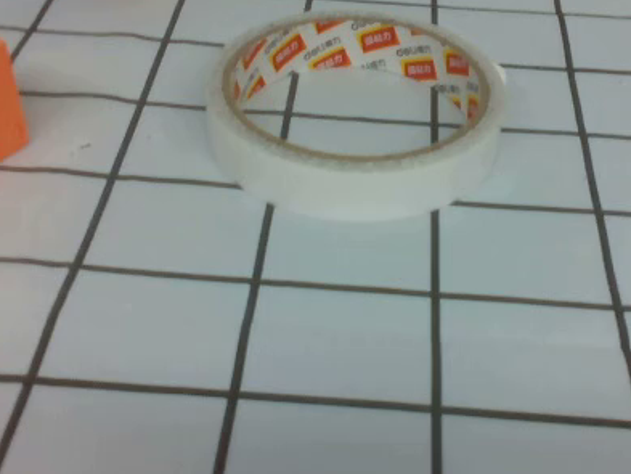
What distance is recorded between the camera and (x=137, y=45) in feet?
1.19

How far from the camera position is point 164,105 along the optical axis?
335mm

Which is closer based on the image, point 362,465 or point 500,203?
point 362,465

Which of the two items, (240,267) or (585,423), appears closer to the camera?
(585,423)

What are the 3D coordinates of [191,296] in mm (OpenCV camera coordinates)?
(-34, 16, 265)

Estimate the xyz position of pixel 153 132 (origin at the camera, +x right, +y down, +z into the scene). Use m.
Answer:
(-0.053, -0.035, 0.322)

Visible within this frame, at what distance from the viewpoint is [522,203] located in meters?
0.30

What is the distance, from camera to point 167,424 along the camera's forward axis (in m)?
0.23

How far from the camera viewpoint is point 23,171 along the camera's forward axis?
0.30 metres

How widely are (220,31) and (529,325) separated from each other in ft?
0.59

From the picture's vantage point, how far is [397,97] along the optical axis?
1.134 ft

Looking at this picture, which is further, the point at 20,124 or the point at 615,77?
the point at 615,77

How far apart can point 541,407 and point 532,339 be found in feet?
0.07

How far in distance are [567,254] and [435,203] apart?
0.139 feet

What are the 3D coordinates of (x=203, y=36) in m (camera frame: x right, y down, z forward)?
(-0.043, -0.076, 0.372)

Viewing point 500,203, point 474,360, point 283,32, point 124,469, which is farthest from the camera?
point 283,32

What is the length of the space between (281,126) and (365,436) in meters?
0.13

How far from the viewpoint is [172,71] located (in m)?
0.35

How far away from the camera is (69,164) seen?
12.08 inches

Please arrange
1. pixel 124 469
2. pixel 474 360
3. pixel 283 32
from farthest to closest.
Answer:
pixel 283 32 → pixel 474 360 → pixel 124 469

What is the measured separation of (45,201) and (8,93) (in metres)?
0.04

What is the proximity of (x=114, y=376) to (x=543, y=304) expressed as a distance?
11.7 centimetres

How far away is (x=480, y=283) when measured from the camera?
10.79 inches
